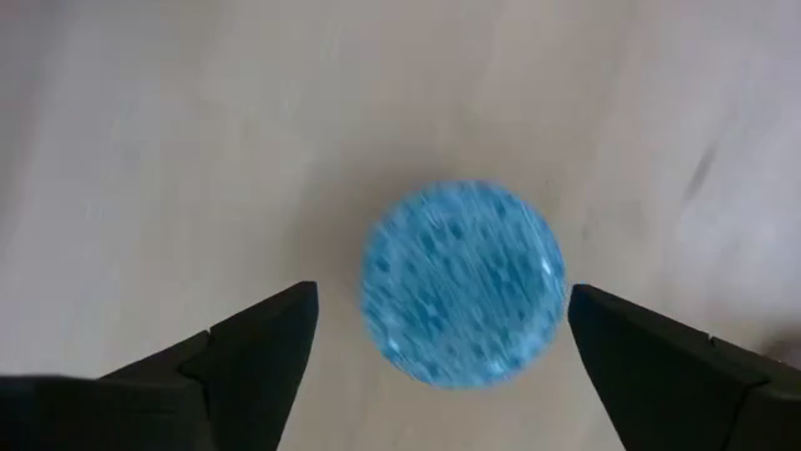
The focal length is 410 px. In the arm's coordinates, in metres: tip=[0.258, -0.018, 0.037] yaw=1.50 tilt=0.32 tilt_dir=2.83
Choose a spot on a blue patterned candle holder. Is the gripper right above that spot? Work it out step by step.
Blue patterned candle holder: at (463, 264)
Going straight down, the gripper lands at: (435, 293)
Gap right in the picture ≈ 0.008 m
Gap up in the picture ≈ 0.009 m
Picture right, in the arm's axes = (cos(yaw), sin(yaw)) = (cos(1.50), sin(1.50)) = (0.071, 0.997)
Picture up, in the arm's axes = (-sin(yaw), cos(yaw)) = (-0.997, 0.071)
Move = gap right × picture right + gap up × picture up = 0.008 × (0.071, 0.997) + 0.009 × (-0.997, 0.071) = (-0.008, 0.009) m
Target = tip + move = (0.258, -0.018) + (-0.008, 0.009) = (0.250, -0.009) m
Distance to move = √((-0.008)² + 0.009²) = 0.012 m
Lined up (within 0.02 m)? 0.012 < 0.02, so yes
